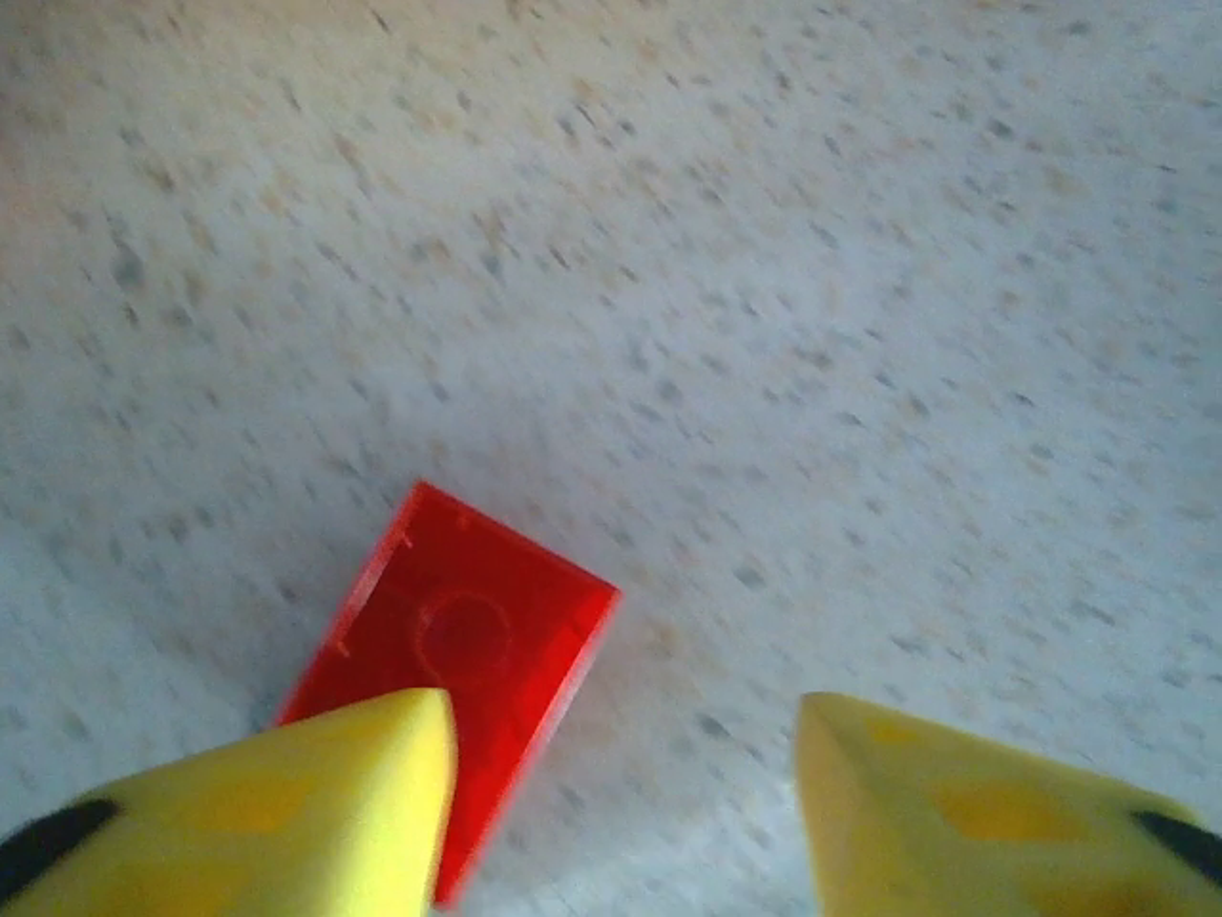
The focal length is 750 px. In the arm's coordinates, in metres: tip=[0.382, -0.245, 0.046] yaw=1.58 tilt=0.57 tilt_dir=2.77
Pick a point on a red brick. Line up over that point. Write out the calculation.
Red brick: pixel (459, 640)
Spot straight below the gripper: (578, 672)
Gap right in the picture: about -0.020 m
Gap up in the picture: about 0.011 m
Picture right, in the arm's axes = (cos(yaw), sin(yaw)) = (cos(1.58), sin(1.58)) = (-0.009, 1.000)
Picture up, in the arm's axes = (-sin(yaw), cos(yaw)) = (-1.000, -0.009)
Move = gap right * picture right + gap up * picture up = -0.020 * (-0.009, 1.000) + 0.011 * (-1.000, -0.009) = (-0.011, -0.020) m
New position = tip + move = (0.382, -0.245) + (-0.011, -0.020) = (0.371, -0.265) m
Length of the move = sqrt((-0.011)^2 + (-0.020)^2) = 0.023 m
Already lined up (within 0.02 m)? 0.023 >= 0.02, so no
